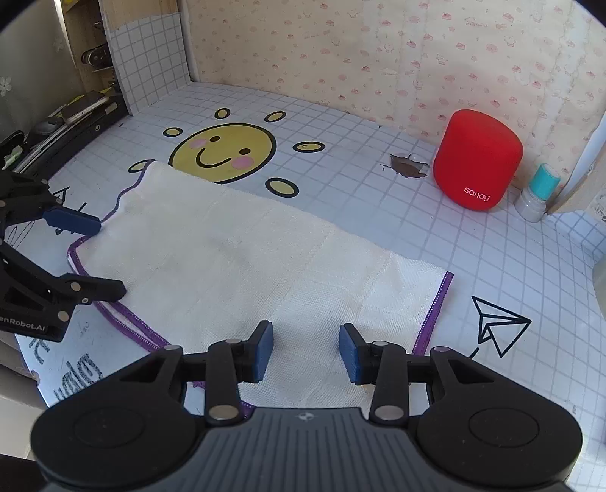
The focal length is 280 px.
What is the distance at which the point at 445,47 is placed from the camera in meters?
0.196

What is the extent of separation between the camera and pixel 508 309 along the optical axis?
18.0 centimetres

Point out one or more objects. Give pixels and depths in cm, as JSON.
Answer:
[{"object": "paper-plane sketch", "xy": [499, 326], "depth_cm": 17.3}, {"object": "red speaker", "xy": [478, 159], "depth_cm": 19.3}]

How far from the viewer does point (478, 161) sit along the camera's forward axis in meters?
0.194

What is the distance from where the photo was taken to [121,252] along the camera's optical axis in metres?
0.199

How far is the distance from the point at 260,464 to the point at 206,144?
1.034 feet

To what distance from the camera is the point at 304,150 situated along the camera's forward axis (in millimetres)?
279

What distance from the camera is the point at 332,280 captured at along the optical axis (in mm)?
188

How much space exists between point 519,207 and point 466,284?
13.7 cm

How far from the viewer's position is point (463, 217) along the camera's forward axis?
0.764 feet

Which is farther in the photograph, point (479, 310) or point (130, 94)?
point (130, 94)

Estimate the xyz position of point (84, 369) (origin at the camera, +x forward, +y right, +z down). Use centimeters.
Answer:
(14.8, -16.1, 7.8)

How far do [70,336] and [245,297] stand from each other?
153 mm

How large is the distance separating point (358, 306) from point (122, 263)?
184 mm

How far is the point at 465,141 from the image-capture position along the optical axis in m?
0.194

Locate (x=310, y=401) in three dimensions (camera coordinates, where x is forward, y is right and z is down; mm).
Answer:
(150, 3, 80)

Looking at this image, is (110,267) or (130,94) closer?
(110,267)

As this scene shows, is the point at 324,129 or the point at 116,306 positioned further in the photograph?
the point at 324,129
